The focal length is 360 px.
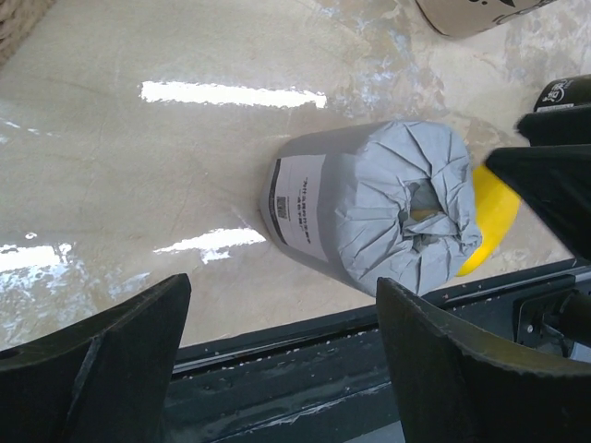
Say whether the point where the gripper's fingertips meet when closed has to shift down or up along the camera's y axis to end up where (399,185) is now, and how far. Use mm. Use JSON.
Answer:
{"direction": "up", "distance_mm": 45}

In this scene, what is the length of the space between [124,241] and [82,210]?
3.2 cm

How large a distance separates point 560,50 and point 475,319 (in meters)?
0.32

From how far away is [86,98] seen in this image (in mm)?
219

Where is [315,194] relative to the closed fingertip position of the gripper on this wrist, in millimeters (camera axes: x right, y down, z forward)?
(16, -41, 50)

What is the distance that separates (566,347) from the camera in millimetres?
470

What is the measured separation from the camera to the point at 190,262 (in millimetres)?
264

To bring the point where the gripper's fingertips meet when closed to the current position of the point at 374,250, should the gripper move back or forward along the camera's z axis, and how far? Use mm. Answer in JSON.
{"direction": "forward", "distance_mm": 39}

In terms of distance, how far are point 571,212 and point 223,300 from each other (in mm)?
234

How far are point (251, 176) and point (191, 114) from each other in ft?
0.20

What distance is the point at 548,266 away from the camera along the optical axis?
463mm

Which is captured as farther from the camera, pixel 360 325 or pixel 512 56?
pixel 512 56

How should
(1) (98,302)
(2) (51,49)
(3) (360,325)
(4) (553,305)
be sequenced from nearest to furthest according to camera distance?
1. (2) (51,49)
2. (1) (98,302)
3. (3) (360,325)
4. (4) (553,305)

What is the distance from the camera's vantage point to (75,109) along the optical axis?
0.714 feet

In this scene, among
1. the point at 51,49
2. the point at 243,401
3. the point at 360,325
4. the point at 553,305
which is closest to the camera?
the point at 51,49

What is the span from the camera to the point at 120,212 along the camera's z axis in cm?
23.8

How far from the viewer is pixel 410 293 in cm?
11.8

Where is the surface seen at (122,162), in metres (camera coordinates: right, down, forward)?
(-0.117, -0.040, 0.234)

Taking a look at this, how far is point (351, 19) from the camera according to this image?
0.939 ft

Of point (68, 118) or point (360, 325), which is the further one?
point (360, 325)

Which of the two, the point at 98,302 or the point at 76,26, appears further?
the point at 98,302

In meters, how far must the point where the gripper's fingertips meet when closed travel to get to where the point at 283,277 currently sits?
0.15

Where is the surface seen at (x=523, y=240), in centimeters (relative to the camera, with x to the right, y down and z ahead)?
(26.8, 1.9, 43.2)

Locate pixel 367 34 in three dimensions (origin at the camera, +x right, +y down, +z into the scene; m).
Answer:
(0.055, -0.157, 0.295)

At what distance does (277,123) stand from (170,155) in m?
0.08

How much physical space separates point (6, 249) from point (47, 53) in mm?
119

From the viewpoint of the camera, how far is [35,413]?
2.39 inches
